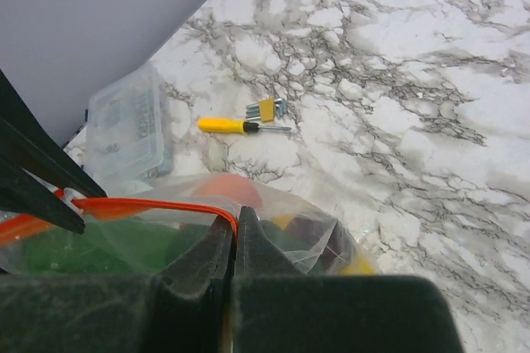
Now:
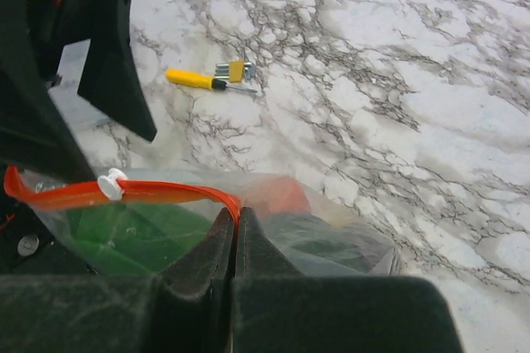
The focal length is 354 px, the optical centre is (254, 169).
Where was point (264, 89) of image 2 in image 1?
[298, 124]
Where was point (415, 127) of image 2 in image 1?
[480, 141]
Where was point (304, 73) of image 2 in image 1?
[339, 99]
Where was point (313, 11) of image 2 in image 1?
[340, 31]
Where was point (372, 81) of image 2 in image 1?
[418, 95]
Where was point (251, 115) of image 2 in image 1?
[288, 154]
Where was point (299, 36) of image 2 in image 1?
[328, 61]
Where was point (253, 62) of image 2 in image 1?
[284, 97]
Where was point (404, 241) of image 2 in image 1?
[489, 285]
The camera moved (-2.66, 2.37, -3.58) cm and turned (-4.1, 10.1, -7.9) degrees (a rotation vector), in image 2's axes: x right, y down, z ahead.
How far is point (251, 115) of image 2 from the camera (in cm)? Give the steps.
In image 1: (288, 154)
Lens distortion: small
Corrected for the turn = (288, 154) rotated by (4.1, -10.1, 7.9) degrees = (229, 129)
Shift in x = 229 - 251 = -22 px
Pixels from centre = 229 - 254 = -25 px
Depth = (focal length · move right - pixels from centre · move ahead) / shift = (354 · (-2.66) - (-25) · (-3.58)) / (-22) = (-941.64 - 89.5) / (-22) = -1031.14 / (-22) = 46.9 cm
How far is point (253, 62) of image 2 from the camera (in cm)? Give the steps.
In image 1: (284, 97)
Lens distortion: small
Corrected for the turn = (284, 97) rotated by (4.1, -10.1, 7.9) degrees = (233, 71)
Shift in x = 233 - 253 = -20 px
Pixels from centre = 233 - 254 = -21 px
Depth = (focal length · move right - pixels from centre · move ahead) / shift = (354 · (-2.66) - (-21) · (-3.58)) / (-20) = (-941.64 - 75.18) / (-20) = -1016.82 / (-20) = 50.8 cm
